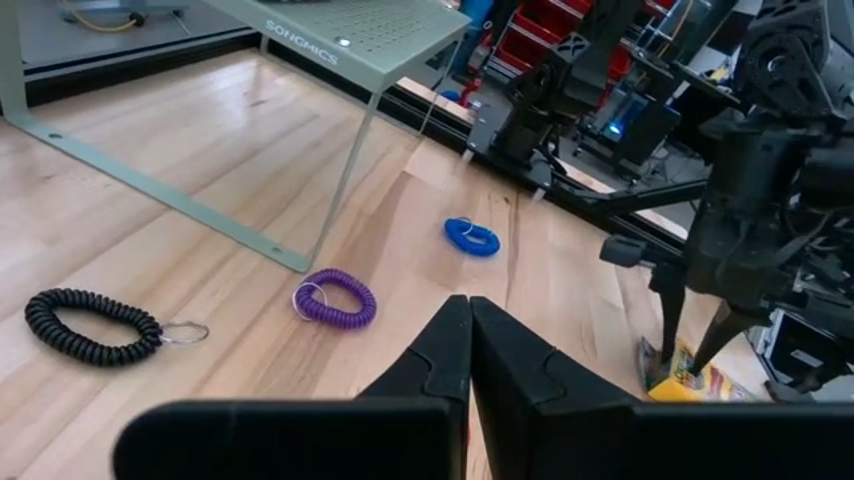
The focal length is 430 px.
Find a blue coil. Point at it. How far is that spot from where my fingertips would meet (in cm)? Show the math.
Where the fingertips would meet: pixel (470, 319), depth: about 11.0 cm
Blue coil: pixel (473, 239), depth: about 42.4 cm
Forward = object depth - fingertip depth = 42.4 - 11.0 = 31.4 cm
Right of the fingertips: about 3.1 cm
Down from the fingertips: about -2.4 cm
Straight-line distance = sqrt(forward^2 + right^2 + down^2) = sqrt(31.4^2 + 3.1^2 + (-2.4)^2) = 31.6 cm
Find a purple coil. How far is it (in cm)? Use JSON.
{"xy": [338, 299], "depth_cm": 29.9}
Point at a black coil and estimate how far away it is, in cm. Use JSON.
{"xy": [91, 327], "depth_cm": 21.4}
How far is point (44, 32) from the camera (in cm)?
180.1
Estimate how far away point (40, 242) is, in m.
0.238
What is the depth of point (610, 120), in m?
3.495
